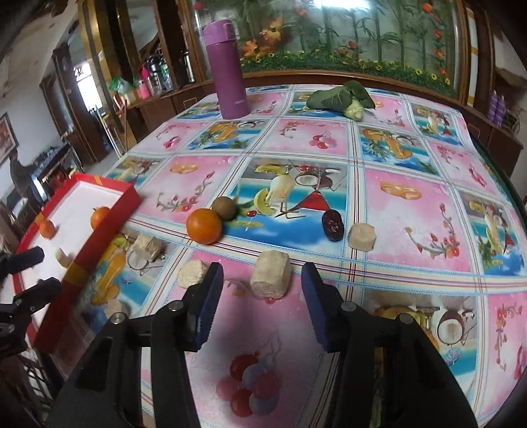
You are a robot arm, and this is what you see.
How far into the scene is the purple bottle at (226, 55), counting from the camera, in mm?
296
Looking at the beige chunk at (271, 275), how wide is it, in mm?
25
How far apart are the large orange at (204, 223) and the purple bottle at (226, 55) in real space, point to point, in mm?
344
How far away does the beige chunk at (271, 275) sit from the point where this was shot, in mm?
127
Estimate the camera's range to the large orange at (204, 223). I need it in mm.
166
